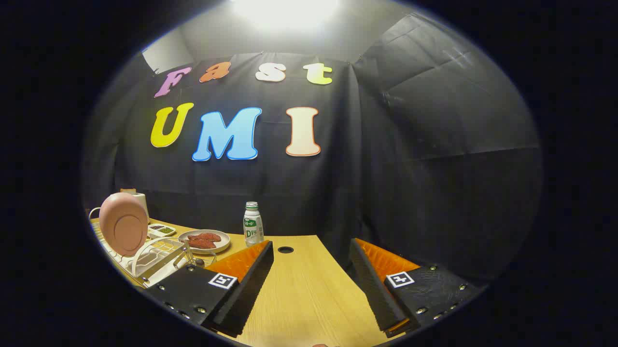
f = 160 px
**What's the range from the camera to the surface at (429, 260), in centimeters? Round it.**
Roughly 34 cm.

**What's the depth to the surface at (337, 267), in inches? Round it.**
The depth is 12 in.

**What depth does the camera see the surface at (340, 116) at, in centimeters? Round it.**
Maybe 78 cm.

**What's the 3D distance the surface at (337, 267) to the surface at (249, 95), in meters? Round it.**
It comes to 0.94 m.

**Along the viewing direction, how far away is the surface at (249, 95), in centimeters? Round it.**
The surface at (249, 95) sits about 69 cm away.

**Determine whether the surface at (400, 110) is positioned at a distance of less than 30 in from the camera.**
Yes.

